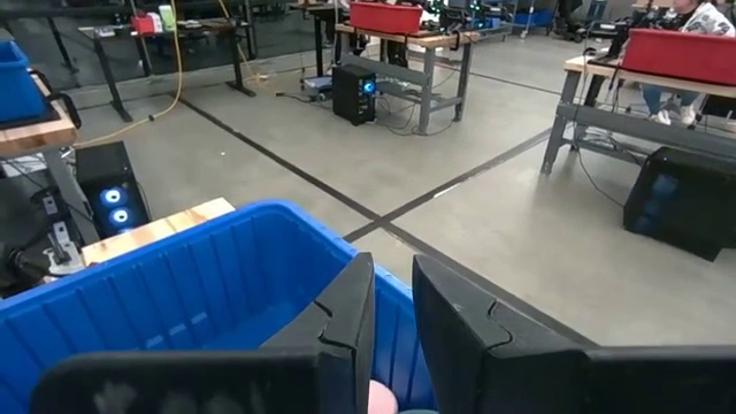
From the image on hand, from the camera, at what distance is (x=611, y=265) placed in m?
2.050

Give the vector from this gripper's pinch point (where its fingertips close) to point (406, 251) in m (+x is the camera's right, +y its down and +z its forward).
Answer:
(0.221, 0.249, 2.020)

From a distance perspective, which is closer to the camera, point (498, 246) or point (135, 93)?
point (498, 246)

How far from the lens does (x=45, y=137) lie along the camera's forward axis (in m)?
1.347

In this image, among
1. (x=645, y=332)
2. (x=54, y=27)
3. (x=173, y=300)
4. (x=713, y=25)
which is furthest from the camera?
(x=54, y=27)

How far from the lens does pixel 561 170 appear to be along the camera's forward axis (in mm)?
2977

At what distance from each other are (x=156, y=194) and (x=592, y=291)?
2.779 m

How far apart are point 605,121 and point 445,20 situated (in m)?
1.688

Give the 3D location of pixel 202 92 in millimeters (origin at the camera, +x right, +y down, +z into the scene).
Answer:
(-2045, -1402, 4711)

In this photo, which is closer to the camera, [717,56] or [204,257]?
[204,257]

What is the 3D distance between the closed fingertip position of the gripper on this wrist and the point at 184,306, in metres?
0.522

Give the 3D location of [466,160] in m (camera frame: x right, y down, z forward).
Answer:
(0.840, -0.363, 3.131)

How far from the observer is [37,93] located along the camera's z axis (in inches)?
56.94

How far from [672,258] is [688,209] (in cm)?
28.1

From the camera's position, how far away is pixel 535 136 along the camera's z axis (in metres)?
3.575

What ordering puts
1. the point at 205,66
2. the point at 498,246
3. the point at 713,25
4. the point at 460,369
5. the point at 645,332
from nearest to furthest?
1. the point at 460,369
2. the point at 645,332
3. the point at 498,246
4. the point at 713,25
5. the point at 205,66

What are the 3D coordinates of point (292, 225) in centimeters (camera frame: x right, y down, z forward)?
(-10.8, 3.3, 56.0)

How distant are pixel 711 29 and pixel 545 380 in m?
4.063

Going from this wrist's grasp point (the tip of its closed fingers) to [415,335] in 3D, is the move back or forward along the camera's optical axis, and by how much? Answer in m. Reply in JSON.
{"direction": "forward", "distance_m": 0.305}

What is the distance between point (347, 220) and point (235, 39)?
10.858 feet

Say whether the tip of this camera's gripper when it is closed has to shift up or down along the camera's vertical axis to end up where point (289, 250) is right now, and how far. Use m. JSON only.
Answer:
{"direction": "down", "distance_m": 0.054}

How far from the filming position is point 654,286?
191.1 centimetres

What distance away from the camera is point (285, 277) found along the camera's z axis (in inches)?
24.78

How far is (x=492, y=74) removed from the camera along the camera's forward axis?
17.514 feet

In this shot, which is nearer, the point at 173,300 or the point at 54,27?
the point at 173,300

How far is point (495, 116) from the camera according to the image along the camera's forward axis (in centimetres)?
400.7

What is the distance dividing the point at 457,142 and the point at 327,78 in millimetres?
1898
